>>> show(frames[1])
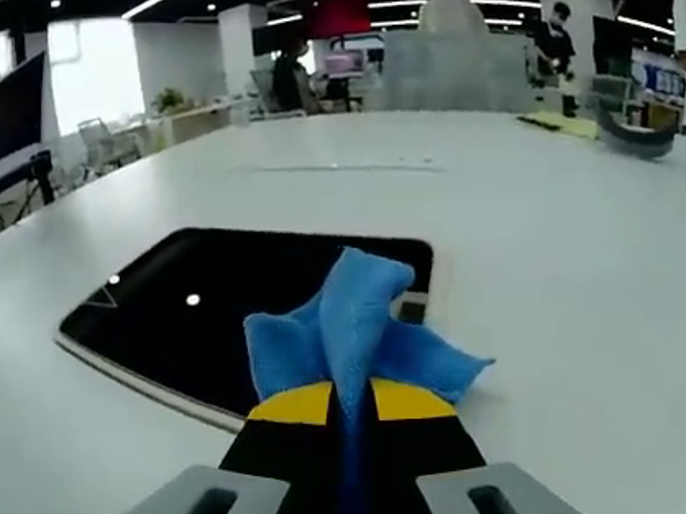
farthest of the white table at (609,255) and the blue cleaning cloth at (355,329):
white table
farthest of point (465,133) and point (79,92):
point (79,92)
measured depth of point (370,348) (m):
0.118
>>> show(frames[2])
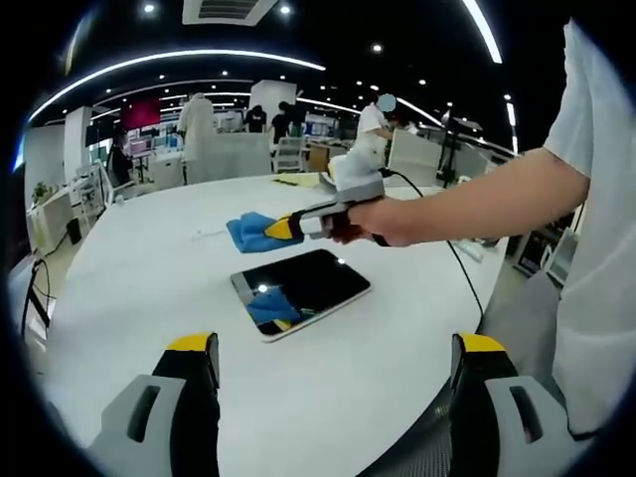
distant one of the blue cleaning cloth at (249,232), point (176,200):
point (176,200)
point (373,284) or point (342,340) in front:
point (342,340)
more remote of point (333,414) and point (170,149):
point (170,149)
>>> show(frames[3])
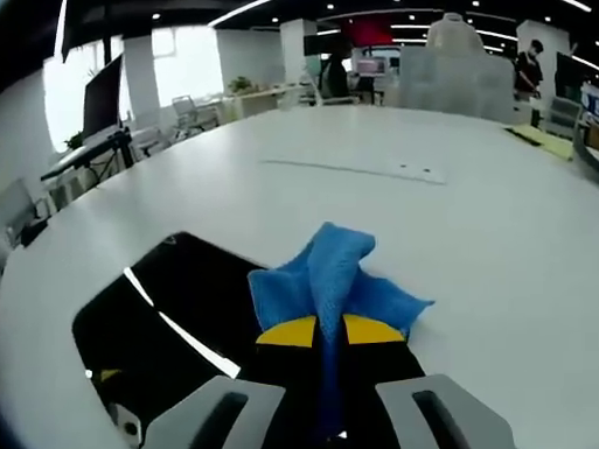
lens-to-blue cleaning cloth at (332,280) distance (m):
0.121
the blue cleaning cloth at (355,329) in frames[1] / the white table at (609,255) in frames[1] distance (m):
0.206
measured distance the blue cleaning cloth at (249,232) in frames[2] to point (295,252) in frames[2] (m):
0.174
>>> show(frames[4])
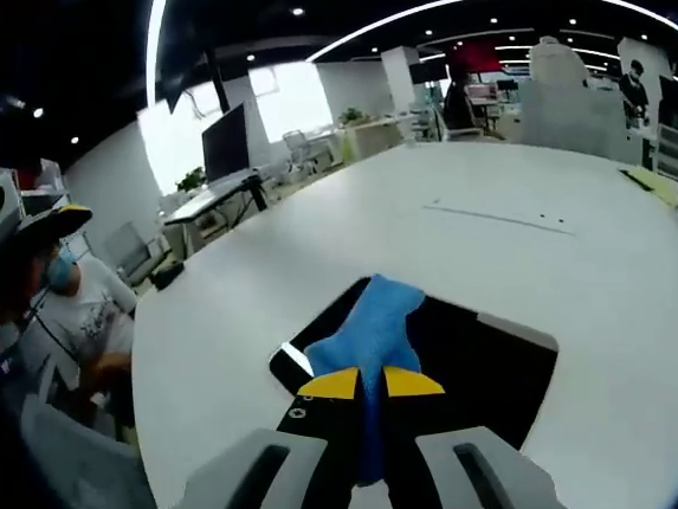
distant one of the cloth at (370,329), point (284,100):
point (284,100)
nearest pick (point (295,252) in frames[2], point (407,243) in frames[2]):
point (407,243) in frames[2]
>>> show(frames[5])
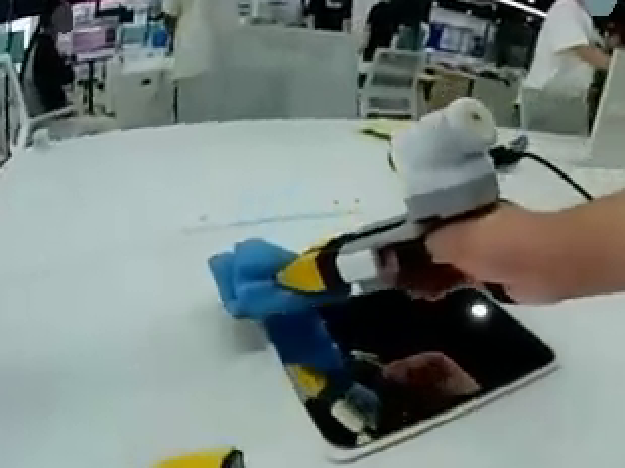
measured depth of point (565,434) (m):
0.258
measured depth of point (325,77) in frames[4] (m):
4.622
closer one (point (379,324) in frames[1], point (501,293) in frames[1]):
point (379,324) in frames[1]
